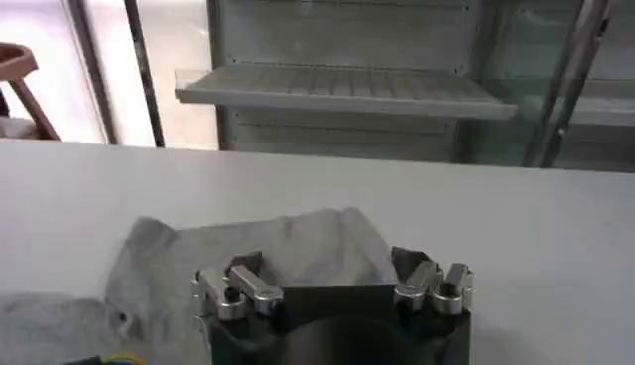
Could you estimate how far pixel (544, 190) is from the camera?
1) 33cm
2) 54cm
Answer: 1)
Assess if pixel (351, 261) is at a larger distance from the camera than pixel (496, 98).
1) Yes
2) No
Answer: 2)
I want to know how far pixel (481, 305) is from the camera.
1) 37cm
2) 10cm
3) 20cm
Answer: 3)
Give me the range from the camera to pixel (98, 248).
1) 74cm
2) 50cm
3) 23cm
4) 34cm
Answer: 3)
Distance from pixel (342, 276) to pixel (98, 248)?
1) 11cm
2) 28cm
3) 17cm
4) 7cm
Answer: 3)
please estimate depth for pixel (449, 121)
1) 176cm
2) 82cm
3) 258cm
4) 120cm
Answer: 4)
